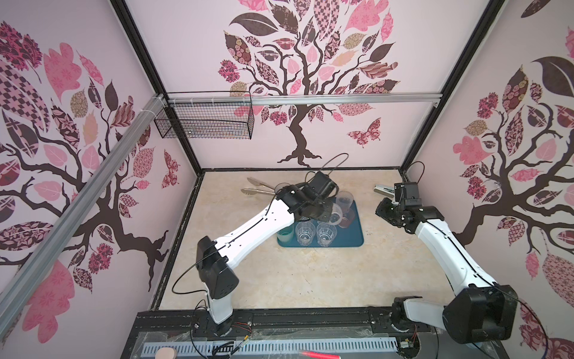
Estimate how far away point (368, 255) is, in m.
0.92
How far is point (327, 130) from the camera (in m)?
1.10
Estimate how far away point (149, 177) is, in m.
0.83
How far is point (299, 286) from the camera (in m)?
0.84
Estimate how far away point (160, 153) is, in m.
0.87
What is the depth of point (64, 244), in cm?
50.3
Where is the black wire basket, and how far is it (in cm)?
(191, 113), 95.2 cm
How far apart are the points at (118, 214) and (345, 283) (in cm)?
83.5
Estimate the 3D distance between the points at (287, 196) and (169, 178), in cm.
72.9
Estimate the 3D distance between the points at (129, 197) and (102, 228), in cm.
13.6
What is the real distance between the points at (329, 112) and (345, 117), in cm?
8.6
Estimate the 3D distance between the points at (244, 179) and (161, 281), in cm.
59.4
